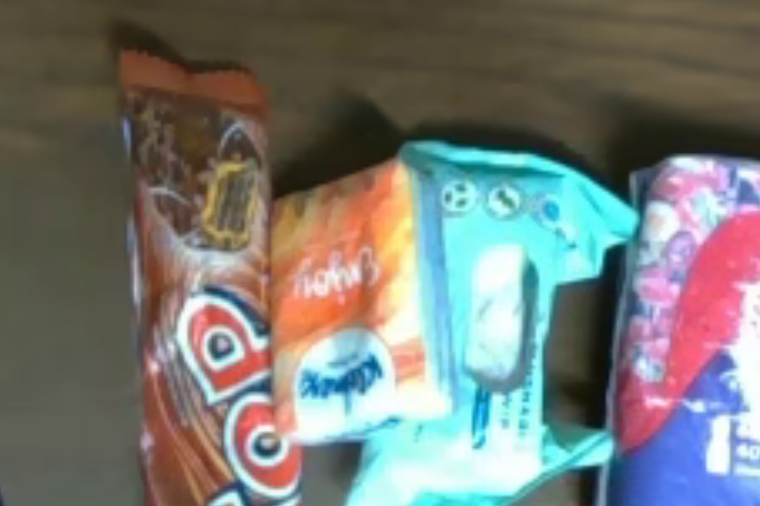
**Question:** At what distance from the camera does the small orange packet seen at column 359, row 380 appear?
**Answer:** 30.4 cm

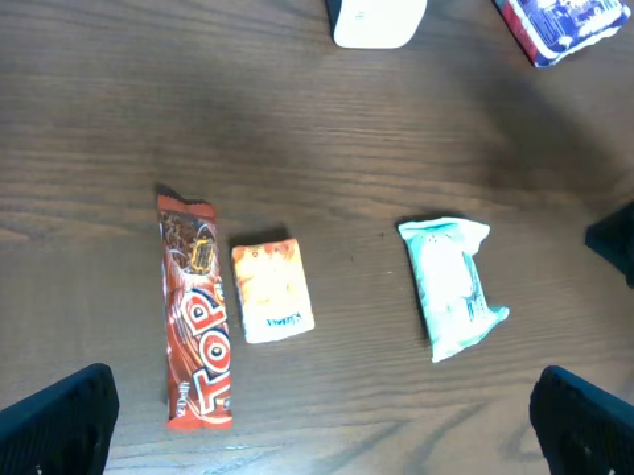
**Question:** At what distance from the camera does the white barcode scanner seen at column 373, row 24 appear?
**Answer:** 42.2 cm

